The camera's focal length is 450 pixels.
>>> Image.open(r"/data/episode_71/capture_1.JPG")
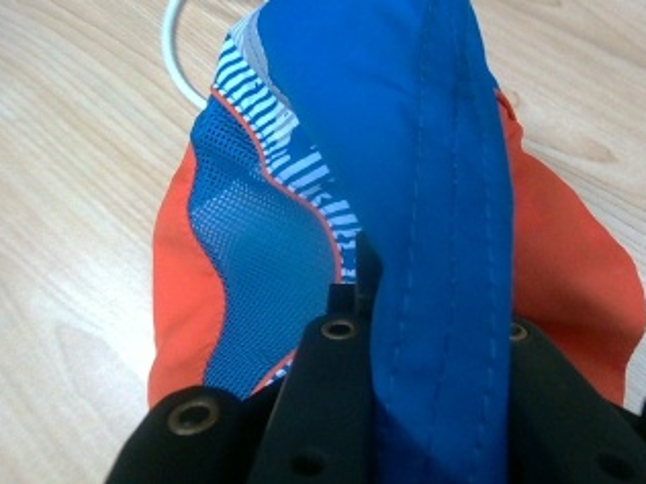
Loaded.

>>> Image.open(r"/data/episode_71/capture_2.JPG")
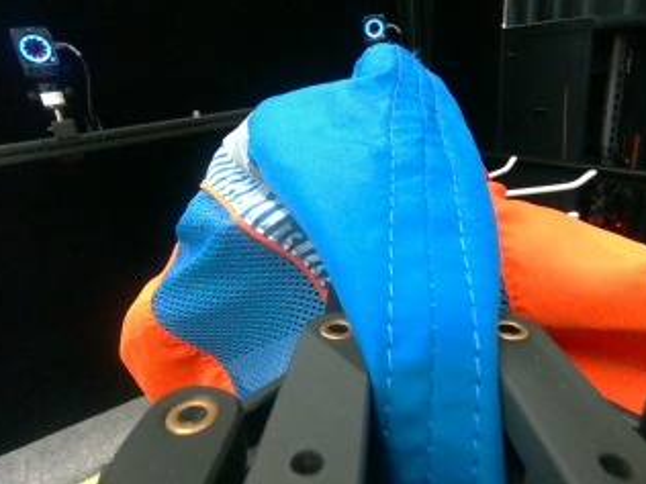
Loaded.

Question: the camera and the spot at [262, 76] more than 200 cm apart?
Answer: No.

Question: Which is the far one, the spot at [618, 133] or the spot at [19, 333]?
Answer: The spot at [618, 133].

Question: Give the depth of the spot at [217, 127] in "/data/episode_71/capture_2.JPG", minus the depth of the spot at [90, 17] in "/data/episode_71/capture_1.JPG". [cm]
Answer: 95.5 cm.

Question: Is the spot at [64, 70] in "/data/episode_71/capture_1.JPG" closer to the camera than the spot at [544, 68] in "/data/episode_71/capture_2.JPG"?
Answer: Yes.

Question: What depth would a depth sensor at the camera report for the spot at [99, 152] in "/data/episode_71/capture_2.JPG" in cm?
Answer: Around 119.0 cm.

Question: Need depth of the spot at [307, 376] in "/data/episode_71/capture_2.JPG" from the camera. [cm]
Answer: Around 6.8 cm.

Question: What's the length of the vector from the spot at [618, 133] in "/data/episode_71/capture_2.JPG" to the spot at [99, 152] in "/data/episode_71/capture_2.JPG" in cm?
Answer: Around 203.9 cm.

